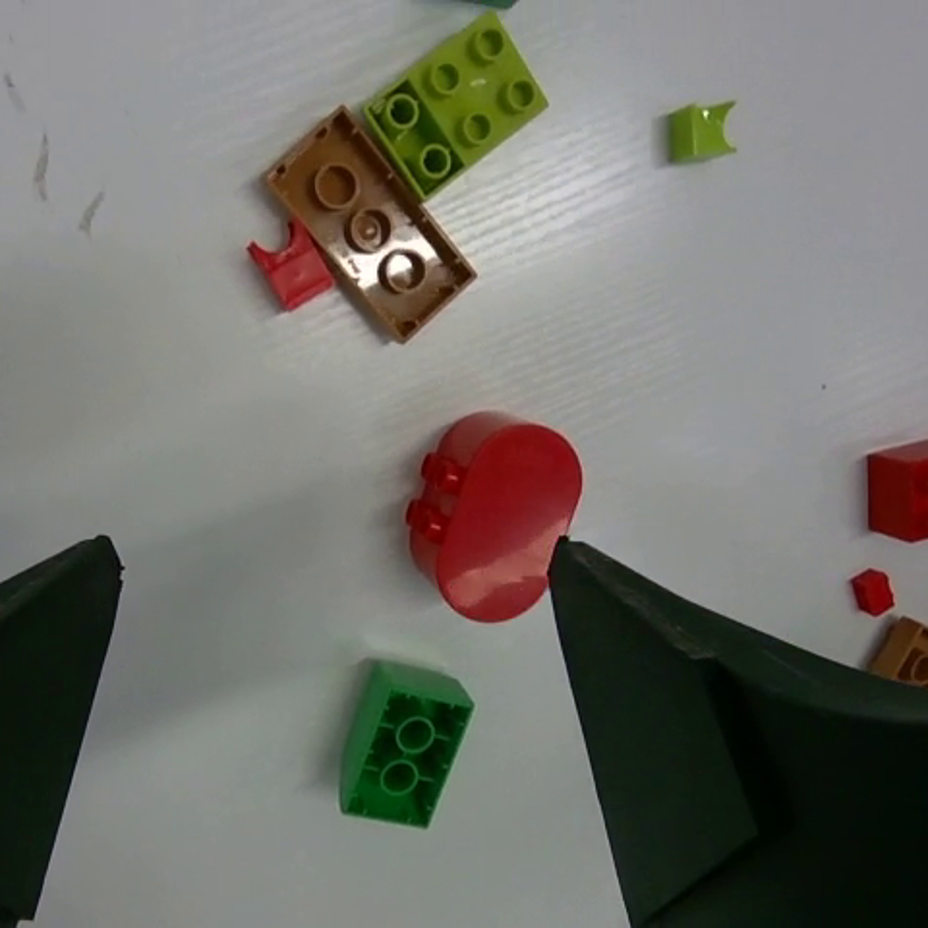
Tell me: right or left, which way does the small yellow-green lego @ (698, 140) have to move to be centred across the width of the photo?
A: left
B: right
A
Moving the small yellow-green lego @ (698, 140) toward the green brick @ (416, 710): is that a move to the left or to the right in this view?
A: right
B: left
B
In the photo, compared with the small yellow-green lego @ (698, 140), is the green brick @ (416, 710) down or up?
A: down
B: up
A
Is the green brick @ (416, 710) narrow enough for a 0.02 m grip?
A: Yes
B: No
B
